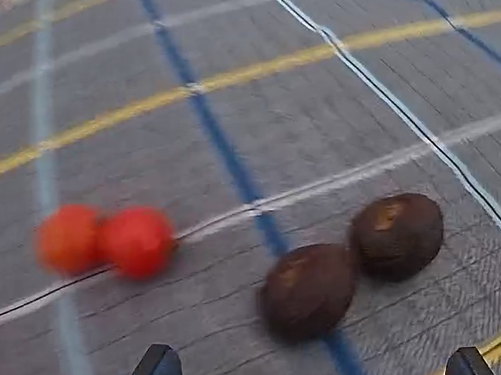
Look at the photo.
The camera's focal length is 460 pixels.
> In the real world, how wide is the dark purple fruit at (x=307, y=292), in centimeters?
Roughly 3.8 cm.
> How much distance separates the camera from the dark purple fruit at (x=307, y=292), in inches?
Roughly 6.5 in.
